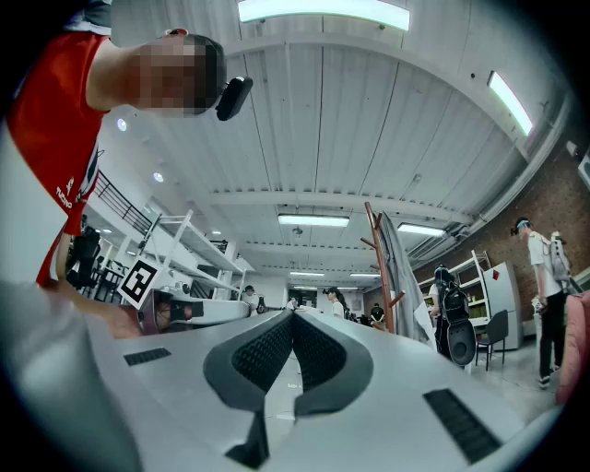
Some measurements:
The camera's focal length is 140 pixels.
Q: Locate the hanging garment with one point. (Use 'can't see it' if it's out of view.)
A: (x=402, y=282)
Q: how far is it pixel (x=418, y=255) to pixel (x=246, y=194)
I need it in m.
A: approx. 4.48 metres
